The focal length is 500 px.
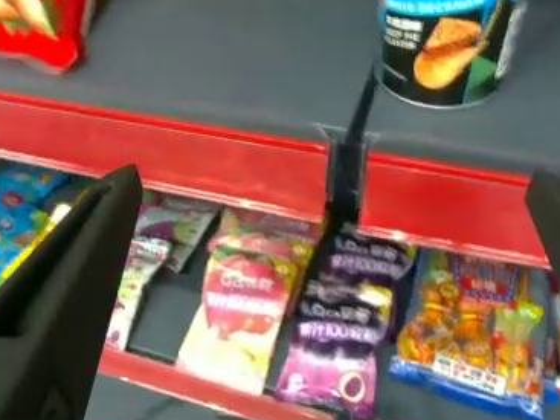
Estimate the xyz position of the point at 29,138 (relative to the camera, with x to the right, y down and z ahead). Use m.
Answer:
(-0.140, -0.040, 0.284)

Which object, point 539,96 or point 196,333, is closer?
point 539,96

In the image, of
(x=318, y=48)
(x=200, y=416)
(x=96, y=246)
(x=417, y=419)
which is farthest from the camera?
(x=200, y=416)

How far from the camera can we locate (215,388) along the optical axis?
555 millimetres

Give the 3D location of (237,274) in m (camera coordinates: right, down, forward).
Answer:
(-0.051, 0.077, 0.601)

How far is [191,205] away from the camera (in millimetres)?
703

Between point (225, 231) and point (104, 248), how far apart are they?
547 mm

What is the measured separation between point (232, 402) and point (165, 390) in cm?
9.2

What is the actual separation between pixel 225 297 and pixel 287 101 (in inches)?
15.15

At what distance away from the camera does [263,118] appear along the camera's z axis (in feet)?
0.775

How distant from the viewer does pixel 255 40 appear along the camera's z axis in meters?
0.283

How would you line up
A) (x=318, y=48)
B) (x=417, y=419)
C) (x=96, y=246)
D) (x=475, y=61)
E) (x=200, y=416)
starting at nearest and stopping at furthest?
1. (x=96, y=246)
2. (x=475, y=61)
3. (x=318, y=48)
4. (x=417, y=419)
5. (x=200, y=416)

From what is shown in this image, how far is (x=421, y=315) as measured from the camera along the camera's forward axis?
21.55 inches

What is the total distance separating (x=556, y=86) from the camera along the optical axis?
23.5 cm

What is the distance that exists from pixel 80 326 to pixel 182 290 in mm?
559

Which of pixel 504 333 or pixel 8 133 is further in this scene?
pixel 504 333

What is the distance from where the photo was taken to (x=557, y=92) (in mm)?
232

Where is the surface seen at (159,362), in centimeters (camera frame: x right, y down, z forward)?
(-13.9, 17.7, 58.3)

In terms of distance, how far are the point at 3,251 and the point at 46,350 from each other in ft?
2.377

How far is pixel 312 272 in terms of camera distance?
61.9 centimetres

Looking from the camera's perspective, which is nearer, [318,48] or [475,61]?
[475,61]

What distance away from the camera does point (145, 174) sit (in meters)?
0.264

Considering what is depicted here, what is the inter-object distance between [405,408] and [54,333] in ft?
1.652
